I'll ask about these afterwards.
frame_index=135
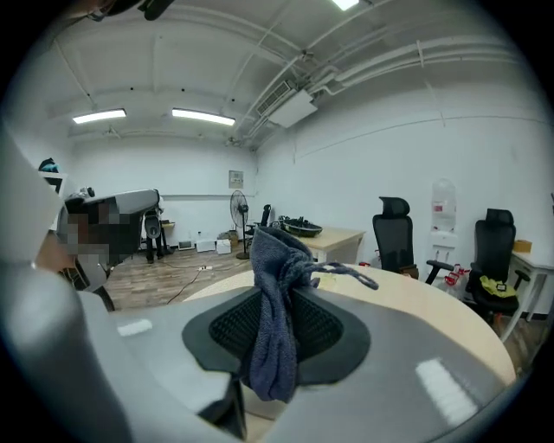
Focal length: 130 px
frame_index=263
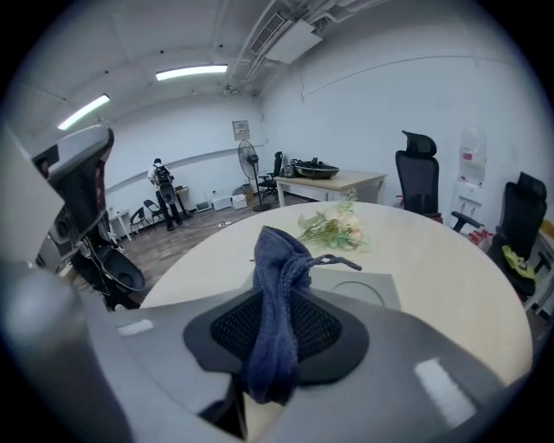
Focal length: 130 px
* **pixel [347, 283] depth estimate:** 0.17 m
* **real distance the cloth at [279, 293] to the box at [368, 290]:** 0.16 m
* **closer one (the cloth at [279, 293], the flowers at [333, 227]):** the cloth
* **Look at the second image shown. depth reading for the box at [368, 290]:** 0.16 m
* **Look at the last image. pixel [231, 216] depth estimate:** 2.77 m
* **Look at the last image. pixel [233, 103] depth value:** 2.80 m
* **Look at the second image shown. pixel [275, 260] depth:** 0.10 m
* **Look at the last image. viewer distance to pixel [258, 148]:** 3.72 m
